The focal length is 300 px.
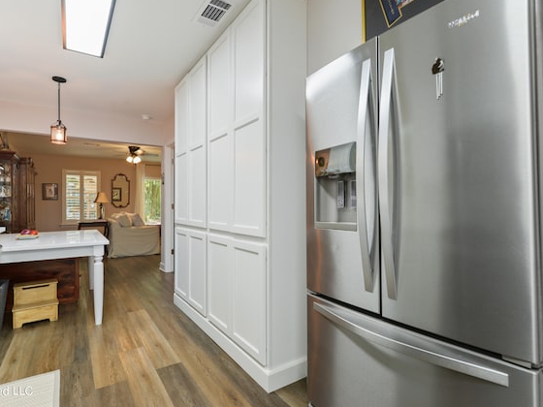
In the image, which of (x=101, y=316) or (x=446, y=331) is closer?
(x=446, y=331)

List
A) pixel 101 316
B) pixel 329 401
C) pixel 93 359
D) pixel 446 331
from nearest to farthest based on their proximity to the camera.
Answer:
pixel 446 331 < pixel 329 401 < pixel 93 359 < pixel 101 316

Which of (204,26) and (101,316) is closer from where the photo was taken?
(204,26)

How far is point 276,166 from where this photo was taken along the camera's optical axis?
1938mm

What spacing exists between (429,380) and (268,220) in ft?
3.69

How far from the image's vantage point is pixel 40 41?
2529 millimetres

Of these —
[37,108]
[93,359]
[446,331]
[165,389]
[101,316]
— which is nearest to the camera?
[446,331]

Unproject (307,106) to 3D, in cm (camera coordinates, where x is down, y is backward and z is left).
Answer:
(-51, -161, -19)

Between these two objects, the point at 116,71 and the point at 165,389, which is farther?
the point at 116,71

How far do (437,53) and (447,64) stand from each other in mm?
57

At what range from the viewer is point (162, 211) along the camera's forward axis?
16.8 ft

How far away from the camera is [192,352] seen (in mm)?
2312

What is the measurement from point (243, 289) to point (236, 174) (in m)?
0.82

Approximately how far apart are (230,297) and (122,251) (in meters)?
4.95

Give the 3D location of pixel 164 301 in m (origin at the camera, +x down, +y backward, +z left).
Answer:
(1.15, -3.50, 1.26)

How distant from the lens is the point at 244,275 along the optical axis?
83.3 inches

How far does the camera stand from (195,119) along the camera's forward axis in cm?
294

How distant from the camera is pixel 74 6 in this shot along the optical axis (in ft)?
6.82

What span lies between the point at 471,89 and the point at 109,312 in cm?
352

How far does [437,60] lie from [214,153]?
6.04 feet

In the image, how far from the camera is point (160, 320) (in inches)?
116

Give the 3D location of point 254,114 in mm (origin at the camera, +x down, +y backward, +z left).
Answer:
(-585, -2002, 115)

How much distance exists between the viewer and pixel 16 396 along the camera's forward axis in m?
1.74
